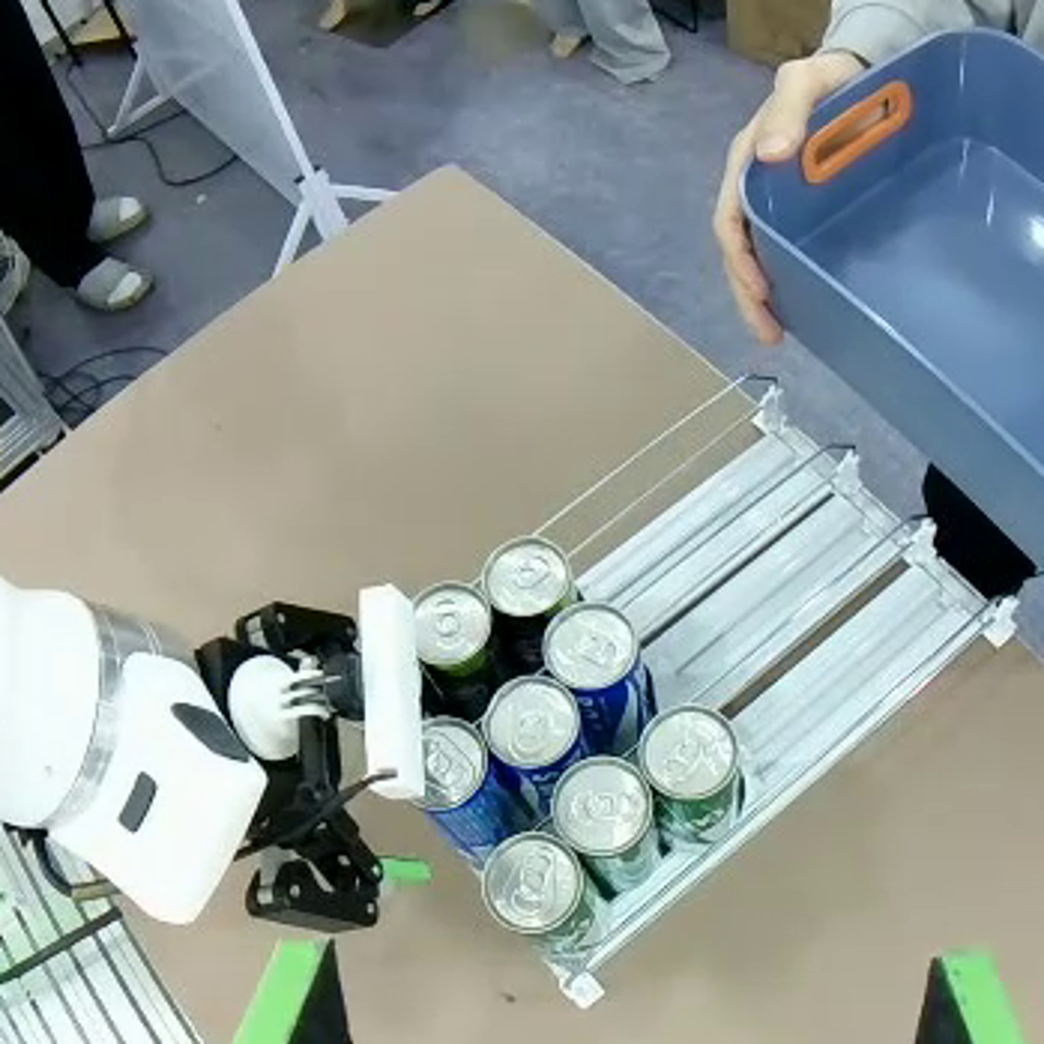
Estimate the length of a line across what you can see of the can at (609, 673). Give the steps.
Actual span ≈ 4.0 cm
Edge pixels: (573, 691), (640, 659)
Span in the image = √((640 − 573)² + (691 − 659)²) = 74 px
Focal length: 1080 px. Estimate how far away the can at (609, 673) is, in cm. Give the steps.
Depth = focal length × actual span / span in the image = 1080 × 4.0 / 74 = 58.4 cm
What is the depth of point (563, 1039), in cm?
63.7
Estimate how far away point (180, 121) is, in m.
2.33
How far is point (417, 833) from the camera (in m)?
0.70
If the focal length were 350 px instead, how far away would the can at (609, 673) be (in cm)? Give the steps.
Depth = focal length × actual span / span in the image = 350 × 4.0 / 74 = 18.9 cm
